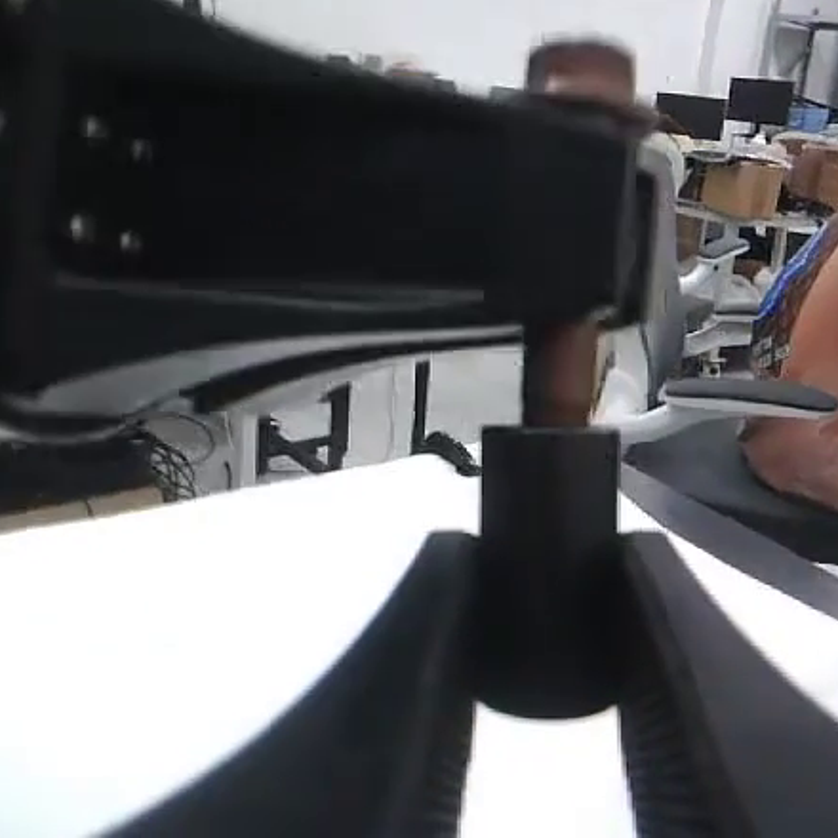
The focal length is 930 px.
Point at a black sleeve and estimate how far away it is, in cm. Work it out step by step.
Location: (545, 498)
Opposite edges: (543, 719), (555, 430)
Span in pixels = sqrt((555 - 543)^2 + (719 - 430)^2) = 289 px
Real span: about 3.4 cm
Depth = focal length * real span / span in pixels = 930 * 3.4 / 289 = 10.9 cm
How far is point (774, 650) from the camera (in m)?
0.600
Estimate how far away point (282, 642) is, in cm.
55.5
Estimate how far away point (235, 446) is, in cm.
209.4
